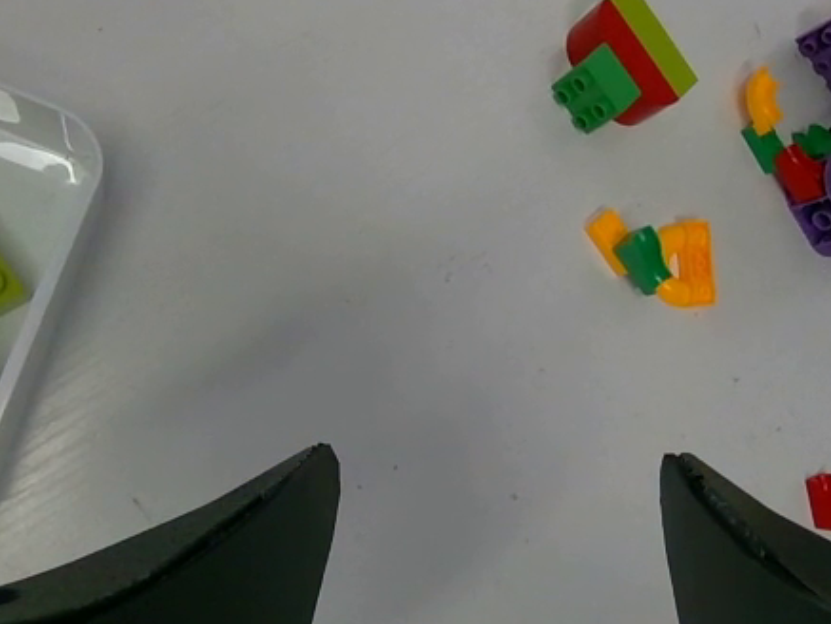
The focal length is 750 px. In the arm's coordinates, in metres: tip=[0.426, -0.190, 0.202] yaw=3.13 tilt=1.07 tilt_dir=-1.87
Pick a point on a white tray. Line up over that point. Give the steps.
White tray: at (16, 156)
Where the gripper would land: (308, 462)
Error right in the picture ≈ -0.113 m
Error up in the picture ≈ 0.110 m
Picture right, in the arm's axes = (cos(yaw), sin(yaw)) = (cos(3.13), sin(3.13)) = (-1.000, 0.012)
Picture up, in the arm's axes = (-sin(yaw), cos(yaw)) = (-0.012, -1.000)
Move = error right × picture right + error up × picture up = -0.113 × (-1.000, 0.012) + 0.110 × (-0.012, -1.000) = (0.112, -0.111) m
Target = tip + move = (0.426, -0.190) + (0.112, -0.111) = (0.538, -0.301) m
Length of the move = √(0.112² + (-0.111)²) = 0.158 m
Already lined up (within 0.02 m)? 0.158 ≥ 0.02, so no
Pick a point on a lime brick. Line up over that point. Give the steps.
Lime brick: at (628, 0)
Where the gripper would land: (308, 462)
Error right in the picture ≈ 0.139 m
Error up in the picture ≈ 0.234 m
Picture right, in the arm's axes = (cos(yaw), sin(yaw)) = (cos(3.13), sin(3.13)) = (-1.000, 0.012)
Picture up, in the arm's axes = (-sin(yaw), cos(yaw)) = (-0.012, -1.000)
Move = error right × picture right + error up × picture up = 0.139 × (-1.000, 0.012) + 0.234 × (-0.012, -1.000) = (-0.142, -0.232) m
Target = tip + move = (0.426, -0.190) + (-0.142, -0.232) = (0.284, -0.422) m
Length of the move = √((-0.142)² + (-0.232)²) = 0.272 m
Already lined up (within 0.02 m)? 0.272 ≥ 0.02, so no
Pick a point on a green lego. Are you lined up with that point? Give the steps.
Green lego: at (598, 90)
Where the gripper would land: (308, 462)
Error right in the picture ≈ 0.126 m
Error up in the picture ≈ 0.185 m
Picture right, in the arm's axes = (cos(yaw), sin(yaw)) = (cos(3.13), sin(3.13)) = (-1.000, 0.012)
Picture up, in the arm's axes = (-sin(yaw), cos(yaw)) = (-0.012, -1.000)
Move = error right × picture right + error up × picture up = 0.126 × (-1.000, 0.012) + 0.185 × (-0.012, -1.000) = (-0.128, -0.183) m
Target = tip + move = (0.426, -0.190) + (-0.128, -0.183) = (0.298, -0.373) m
Length of the move = √((-0.128)² + (-0.183)²) = 0.223 m
Lined up (within 0.02 m)? 0.223 ≥ 0.02, so no
